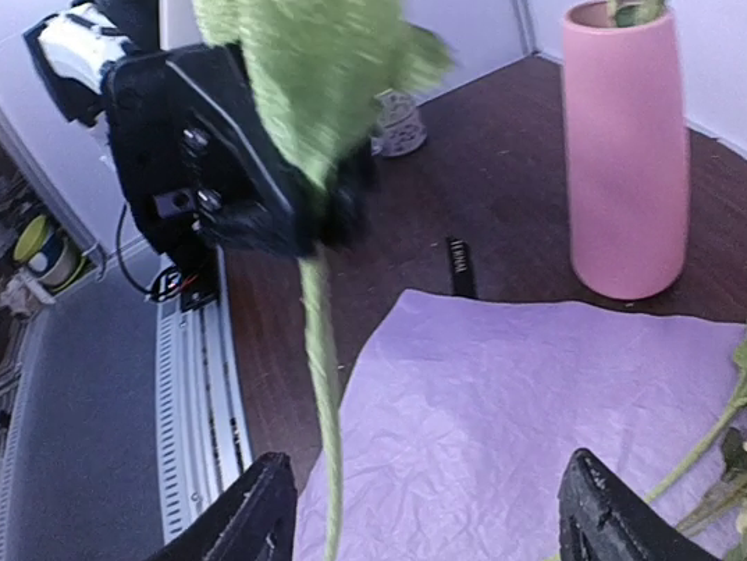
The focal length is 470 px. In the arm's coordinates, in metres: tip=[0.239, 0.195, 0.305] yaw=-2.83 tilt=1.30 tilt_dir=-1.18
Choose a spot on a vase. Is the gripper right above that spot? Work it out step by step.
Vase: pixel (625, 113)
Where the gripper would land: below the image
Error right in the image ≈ 0.131 m
Error up in the image ≈ 0.255 m
Image right, in the arm's axes = (cos(yaw), sin(yaw)) = (cos(-2.83), sin(-2.83)) = (-0.952, -0.307)
Image up, in the arm's axes = (-sin(yaw), cos(yaw)) = (0.307, -0.952)
Move = error right × image right + error up × image up = 0.131 × (-0.952, -0.307) + 0.255 × (0.307, -0.952) = (-0.046, -0.283) m
Goal = tip + move = (0.239, 0.195) + (-0.046, -0.283) = (0.193, -0.088) m
Length of the move = √((-0.046)² + (-0.283)²) = 0.287 m
Lined up (within 0.02 m)? 0.287 ≥ 0.02, so no
